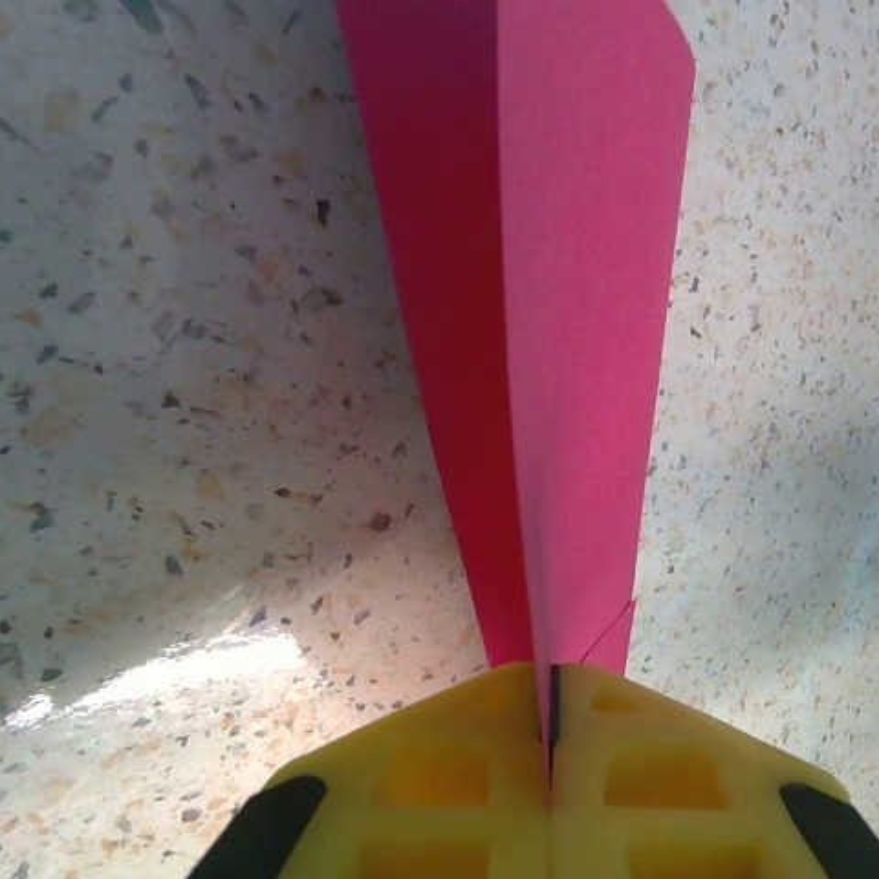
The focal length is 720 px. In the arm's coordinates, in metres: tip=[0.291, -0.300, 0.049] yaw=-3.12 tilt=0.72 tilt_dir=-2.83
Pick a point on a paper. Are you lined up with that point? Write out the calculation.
Paper: pixel (528, 119)
Going straight down, the gripper lands at: (406, 591)
Error right in the image ≈ 0.013 m
Error up in the image ≈ 0.074 m
Image right, in the arm's axes = (cos(yaw), sin(yaw)) = (cos(-3.12), sin(-3.12)) = (-1.000, -0.022)
Image up, in the arm's axes = (-sin(yaw), cos(yaw)) = (0.022, -1.000)
Move = error right · image right + error up · image up = 0.013 · (-1.000, -0.022) + 0.074 · (0.022, -1.000) = (-0.011, -0.074) m
Target = tip + move = (0.291, -0.300) + (-0.011, -0.074) = (0.280, -0.374) m
Distance to move = √((-0.011)² + (-0.074)²) = 0.075 m
Lined up (within 0.02 m)? 0.075 ≥ 0.02, so no
